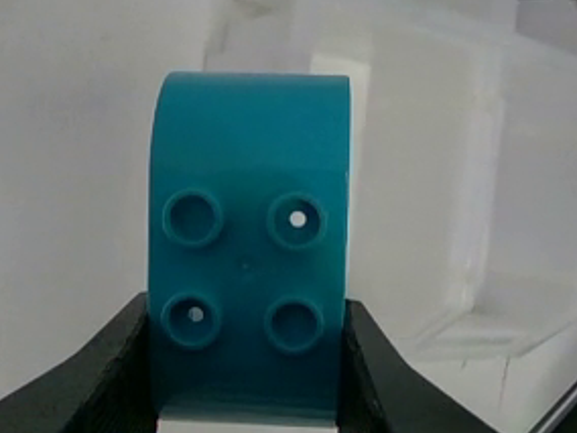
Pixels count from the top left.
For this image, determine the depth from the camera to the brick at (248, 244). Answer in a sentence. The image puts the brick at (248, 244) at a depth of 12.3 centimeters.
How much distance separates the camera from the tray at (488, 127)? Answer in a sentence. Seen from the camera, the tray at (488, 127) lies at a depth of 40.8 centimeters.
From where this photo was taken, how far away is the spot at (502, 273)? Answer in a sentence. The estimated depth of the spot at (502, 273) from the camera is 52.1 centimeters.
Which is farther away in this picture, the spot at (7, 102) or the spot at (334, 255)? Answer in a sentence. Between the spot at (7, 102) and the spot at (334, 255), the greater distance from the camera belongs to the spot at (7, 102).
